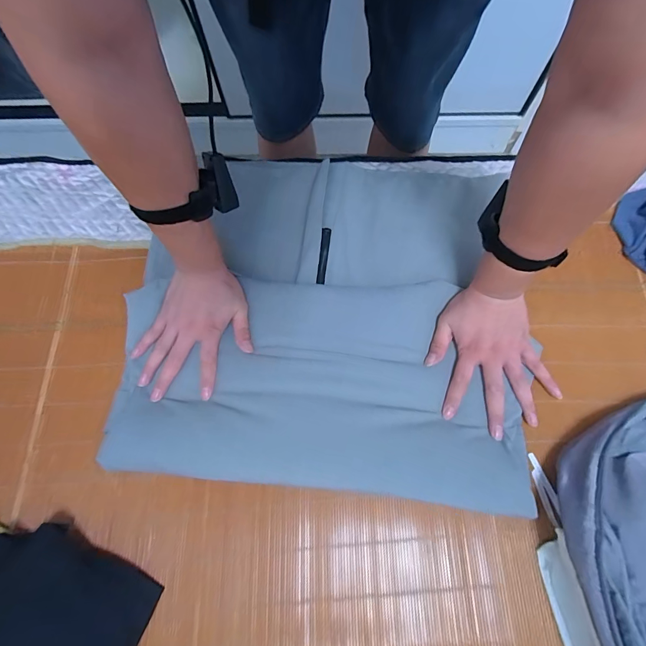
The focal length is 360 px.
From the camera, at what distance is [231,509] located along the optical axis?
0.460 meters

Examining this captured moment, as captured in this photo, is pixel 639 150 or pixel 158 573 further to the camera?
pixel 158 573

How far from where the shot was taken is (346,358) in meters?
0.508

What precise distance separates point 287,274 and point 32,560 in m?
0.454

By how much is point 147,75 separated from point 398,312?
39.2 cm

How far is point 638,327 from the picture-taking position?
0.507m

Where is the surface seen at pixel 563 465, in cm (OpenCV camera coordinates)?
(28.3, 16.9, 42.2)

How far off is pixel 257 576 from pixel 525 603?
30.8 cm

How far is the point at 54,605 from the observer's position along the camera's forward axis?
384 millimetres

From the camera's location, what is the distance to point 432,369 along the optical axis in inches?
19.15

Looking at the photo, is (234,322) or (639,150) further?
(234,322)

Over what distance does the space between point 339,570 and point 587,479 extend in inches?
11.76

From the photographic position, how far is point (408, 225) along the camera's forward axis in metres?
0.558

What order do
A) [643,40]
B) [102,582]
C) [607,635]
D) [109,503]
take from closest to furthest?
1. [643,40]
2. [607,635]
3. [102,582]
4. [109,503]

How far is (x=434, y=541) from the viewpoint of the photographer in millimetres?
430

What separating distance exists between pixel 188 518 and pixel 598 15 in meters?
0.600

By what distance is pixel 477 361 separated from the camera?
0.477m

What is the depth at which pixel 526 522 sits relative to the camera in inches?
16.96

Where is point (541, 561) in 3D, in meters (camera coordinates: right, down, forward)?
(0.253, 0.275, 0.413)

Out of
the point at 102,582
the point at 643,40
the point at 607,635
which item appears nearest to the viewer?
the point at 643,40

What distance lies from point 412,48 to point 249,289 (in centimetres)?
41.2

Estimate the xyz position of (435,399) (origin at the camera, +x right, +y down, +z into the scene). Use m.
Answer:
(0.148, 0.100, 0.471)

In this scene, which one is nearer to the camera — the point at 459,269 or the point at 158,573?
the point at 158,573
